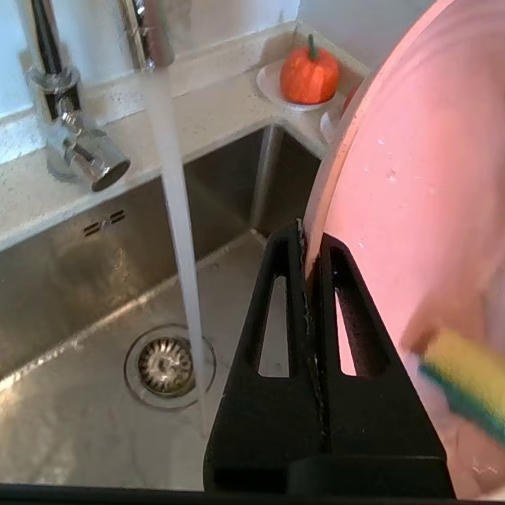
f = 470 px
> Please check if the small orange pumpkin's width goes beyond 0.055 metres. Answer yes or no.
Yes
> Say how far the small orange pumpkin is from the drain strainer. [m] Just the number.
0.420
